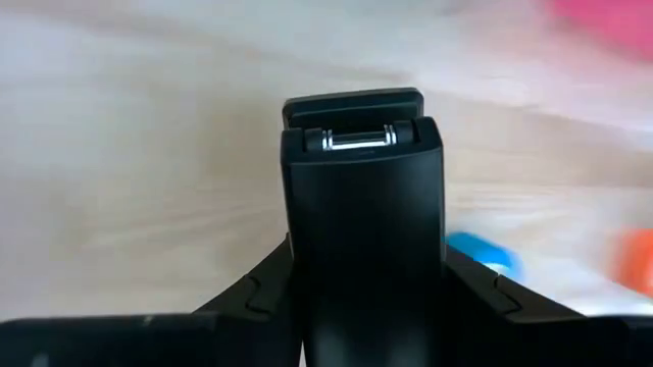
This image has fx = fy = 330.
How far off is the spot at (166,65) from whoever took this picture?
Around 12.1cm.

Looking at this photo, what's the depth of the metal pin?
Around 6.9cm.

From where the camera stands, is the spot at (393,200) or the spot at (33,45) closer?
The spot at (393,200).

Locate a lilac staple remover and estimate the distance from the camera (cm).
No lilac staple remover in view, so I can't say.

